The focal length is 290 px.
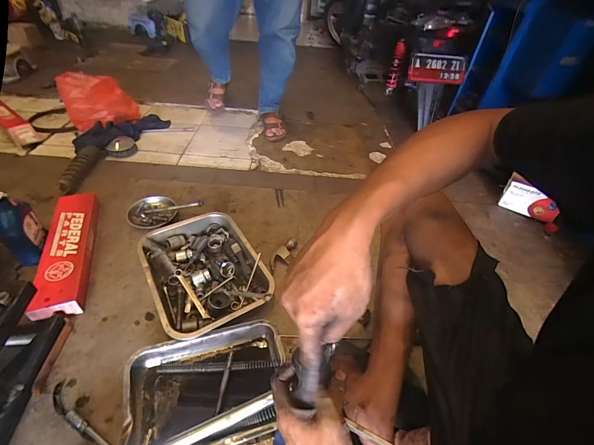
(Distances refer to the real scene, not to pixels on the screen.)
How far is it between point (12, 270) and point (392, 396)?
3.266ft

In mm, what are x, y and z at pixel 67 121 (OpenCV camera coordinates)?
(-1216, -536, 1552)

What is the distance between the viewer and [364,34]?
2473 mm

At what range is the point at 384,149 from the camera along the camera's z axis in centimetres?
150.3

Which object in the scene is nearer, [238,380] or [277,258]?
[238,380]

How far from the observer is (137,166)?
124.6cm

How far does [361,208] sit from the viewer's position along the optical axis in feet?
0.839

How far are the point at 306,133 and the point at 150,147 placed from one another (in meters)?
0.814

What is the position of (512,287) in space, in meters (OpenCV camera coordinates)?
(0.663, 0.200, 0.902)

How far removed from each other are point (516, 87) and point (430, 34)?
473mm

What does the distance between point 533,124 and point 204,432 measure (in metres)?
1.703

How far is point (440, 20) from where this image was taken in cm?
137.4

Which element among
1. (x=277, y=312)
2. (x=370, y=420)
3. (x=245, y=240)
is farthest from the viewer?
(x=245, y=240)

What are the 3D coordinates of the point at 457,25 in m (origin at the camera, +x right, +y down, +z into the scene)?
(0.731, -0.901, 1.336)

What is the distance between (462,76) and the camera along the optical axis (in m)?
1.515

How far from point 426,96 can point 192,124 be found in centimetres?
129.4

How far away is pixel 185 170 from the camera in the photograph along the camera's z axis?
124.0 centimetres

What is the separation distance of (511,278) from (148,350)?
1038 millimetres

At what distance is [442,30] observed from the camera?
55.13 inches

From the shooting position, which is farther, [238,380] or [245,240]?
[245,240]

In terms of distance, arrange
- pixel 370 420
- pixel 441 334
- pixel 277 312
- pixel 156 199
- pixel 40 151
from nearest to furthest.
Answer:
pixel 441 334, pixel 370 420, pixel 277 312, pixel 156 199, pixel 40 151

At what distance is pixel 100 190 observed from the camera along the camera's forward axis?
1.106m

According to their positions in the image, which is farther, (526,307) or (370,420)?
(526,307)
